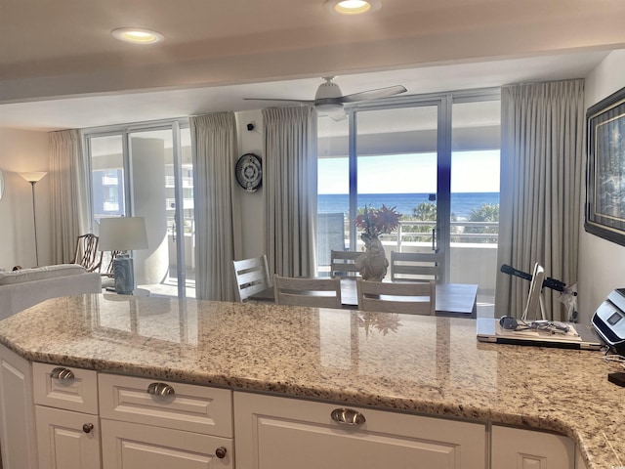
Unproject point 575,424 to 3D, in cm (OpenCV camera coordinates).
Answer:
(59, 43, 107)

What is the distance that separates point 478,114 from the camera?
180 inches

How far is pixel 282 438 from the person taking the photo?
1.36 metres

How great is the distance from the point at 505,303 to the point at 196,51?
11.3ft

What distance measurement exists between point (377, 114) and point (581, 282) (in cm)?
248

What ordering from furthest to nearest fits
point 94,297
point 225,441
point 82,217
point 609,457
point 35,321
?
1. point 82,217
2. point 94,297
3. point 35,321
4. point 225,441
5. point 609,457

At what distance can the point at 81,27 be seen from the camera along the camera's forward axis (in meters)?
2.13

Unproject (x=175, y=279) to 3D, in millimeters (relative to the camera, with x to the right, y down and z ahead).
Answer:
(-1846, 611, 6445)

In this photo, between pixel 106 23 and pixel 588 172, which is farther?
pixel 588 172

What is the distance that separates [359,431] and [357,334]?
1.75 ft

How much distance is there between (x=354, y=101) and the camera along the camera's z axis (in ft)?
11.2

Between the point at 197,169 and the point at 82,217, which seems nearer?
the point at 197,169

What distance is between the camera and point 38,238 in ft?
23.4

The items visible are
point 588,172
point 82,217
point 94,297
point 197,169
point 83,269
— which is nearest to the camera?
point 94,297

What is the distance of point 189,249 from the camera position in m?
6.23

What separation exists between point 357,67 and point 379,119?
8.82 feet

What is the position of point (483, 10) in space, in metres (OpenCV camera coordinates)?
(0.71, -0.93, 1.99)

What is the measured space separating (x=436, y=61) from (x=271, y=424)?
69.3 inches

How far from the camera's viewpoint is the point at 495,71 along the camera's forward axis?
12.5 ft

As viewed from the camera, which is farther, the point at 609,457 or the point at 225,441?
the point at 225,441

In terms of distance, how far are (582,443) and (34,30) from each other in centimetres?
256

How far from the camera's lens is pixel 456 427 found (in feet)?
3.95

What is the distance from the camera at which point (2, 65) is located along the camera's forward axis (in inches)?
108
